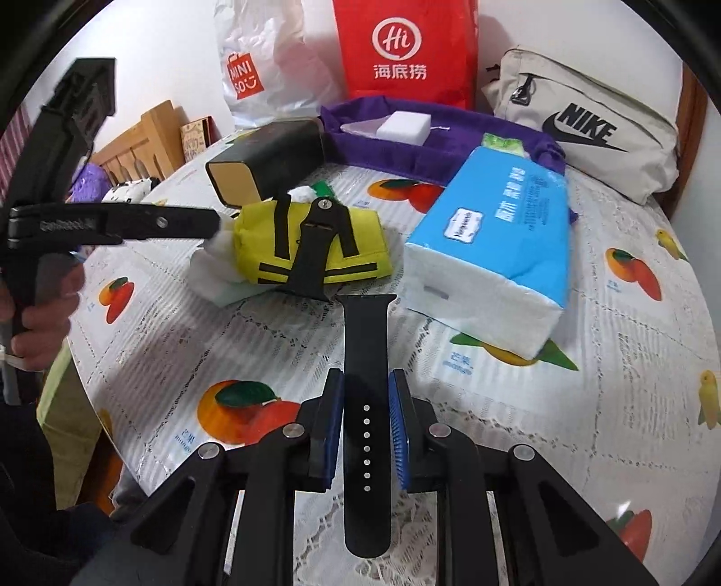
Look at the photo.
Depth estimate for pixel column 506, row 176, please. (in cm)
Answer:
16.2 centimetres
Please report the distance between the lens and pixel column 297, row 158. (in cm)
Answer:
26.2 centimetres
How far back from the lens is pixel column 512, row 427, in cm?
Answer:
12.4 centimetres
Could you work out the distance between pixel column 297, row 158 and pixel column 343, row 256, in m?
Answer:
0.160 metres
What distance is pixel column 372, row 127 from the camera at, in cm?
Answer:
34.2 centimetres
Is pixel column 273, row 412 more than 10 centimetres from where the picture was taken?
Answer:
yes
